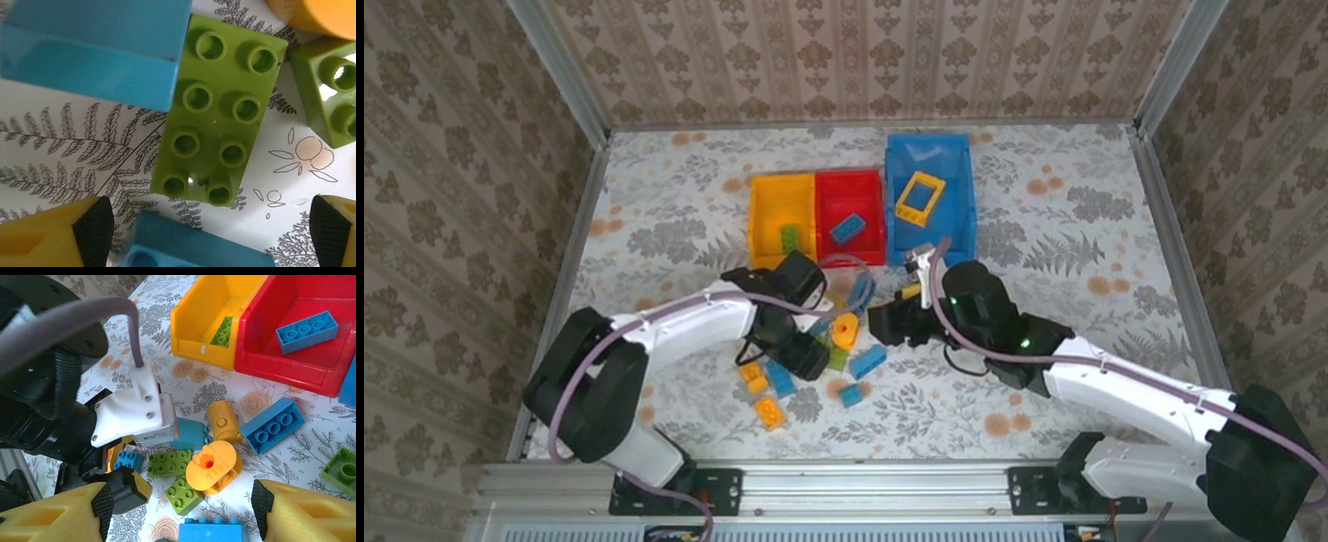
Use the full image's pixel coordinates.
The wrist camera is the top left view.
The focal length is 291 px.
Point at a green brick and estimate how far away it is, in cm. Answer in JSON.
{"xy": [214, 118], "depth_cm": 9.5}
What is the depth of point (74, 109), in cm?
10.3
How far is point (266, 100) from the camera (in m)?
0.094
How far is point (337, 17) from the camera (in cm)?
6.8
